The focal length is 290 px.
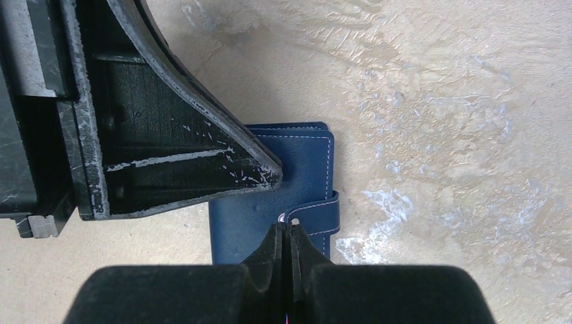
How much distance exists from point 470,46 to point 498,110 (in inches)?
1.56

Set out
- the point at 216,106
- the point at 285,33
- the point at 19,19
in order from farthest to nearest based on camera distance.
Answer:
the point at 285,33
the point at 216,106
the point at 19,19

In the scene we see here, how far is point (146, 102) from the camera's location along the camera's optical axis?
4.40 inches

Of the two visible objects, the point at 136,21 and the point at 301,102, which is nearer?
the point at 136,21

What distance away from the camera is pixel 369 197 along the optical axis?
0.183m

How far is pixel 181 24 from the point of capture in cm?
17.4

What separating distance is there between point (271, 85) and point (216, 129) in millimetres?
62

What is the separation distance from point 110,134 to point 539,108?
215 mm

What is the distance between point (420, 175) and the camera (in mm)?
177

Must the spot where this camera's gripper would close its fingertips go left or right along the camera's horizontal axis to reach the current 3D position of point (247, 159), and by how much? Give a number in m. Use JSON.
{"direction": "left", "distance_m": 0.019}

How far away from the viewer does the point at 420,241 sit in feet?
0.605

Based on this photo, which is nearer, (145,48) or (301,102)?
(145,48)

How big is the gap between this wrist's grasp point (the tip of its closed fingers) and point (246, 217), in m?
0.034

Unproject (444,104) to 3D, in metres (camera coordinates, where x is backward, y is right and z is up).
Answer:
(-0.168, 0.088, 0.036)

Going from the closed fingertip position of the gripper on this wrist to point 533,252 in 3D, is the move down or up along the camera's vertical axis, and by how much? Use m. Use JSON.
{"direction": "down", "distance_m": 0.027}

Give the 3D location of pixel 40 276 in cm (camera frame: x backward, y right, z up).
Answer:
(-22.1, -19.1, -8.4)

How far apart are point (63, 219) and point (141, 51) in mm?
63

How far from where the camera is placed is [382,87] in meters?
0.169

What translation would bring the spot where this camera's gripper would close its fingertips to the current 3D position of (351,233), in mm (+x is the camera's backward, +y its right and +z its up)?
(-40, 40, -17)

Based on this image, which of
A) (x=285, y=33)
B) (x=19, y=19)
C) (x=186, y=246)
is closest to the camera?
(x=19, y=19)

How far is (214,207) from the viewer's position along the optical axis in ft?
0.576

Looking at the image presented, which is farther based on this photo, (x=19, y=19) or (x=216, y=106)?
(x=216, y=106)

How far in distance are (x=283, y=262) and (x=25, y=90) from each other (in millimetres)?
92

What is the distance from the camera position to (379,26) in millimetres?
163

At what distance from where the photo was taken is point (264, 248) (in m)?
0.104

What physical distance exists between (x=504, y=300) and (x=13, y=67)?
0.868ft

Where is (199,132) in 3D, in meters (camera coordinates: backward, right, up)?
(-0.125, -0.039, 0.014)
